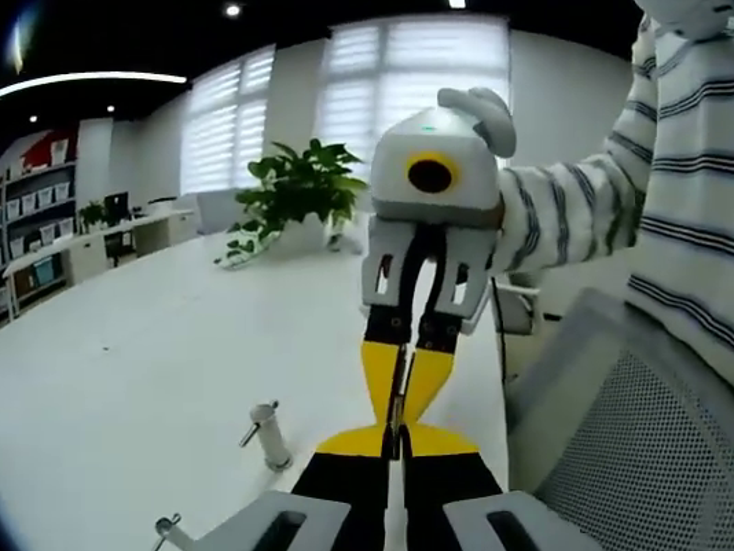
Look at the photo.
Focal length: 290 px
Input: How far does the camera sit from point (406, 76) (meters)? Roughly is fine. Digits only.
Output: 2.2
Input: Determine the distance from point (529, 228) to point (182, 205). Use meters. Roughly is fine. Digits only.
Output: 4.2
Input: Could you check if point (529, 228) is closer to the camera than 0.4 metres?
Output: yep
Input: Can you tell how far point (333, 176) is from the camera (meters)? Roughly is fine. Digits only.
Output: 0.8
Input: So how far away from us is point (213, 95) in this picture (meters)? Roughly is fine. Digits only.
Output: 3.0
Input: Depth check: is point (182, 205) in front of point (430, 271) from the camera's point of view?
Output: nope
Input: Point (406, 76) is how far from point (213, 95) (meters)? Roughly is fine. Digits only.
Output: 2.7
